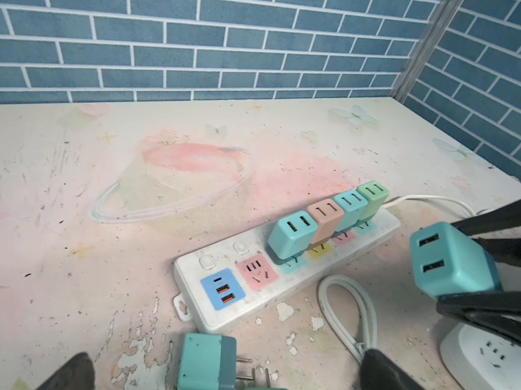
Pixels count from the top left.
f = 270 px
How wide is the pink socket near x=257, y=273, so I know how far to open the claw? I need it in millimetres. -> 33
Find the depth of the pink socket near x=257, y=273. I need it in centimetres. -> 28.8
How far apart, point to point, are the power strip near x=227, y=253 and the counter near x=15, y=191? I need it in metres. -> 0.290
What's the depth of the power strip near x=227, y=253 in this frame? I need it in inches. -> 11.8
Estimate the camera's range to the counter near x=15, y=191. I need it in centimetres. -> 35.6
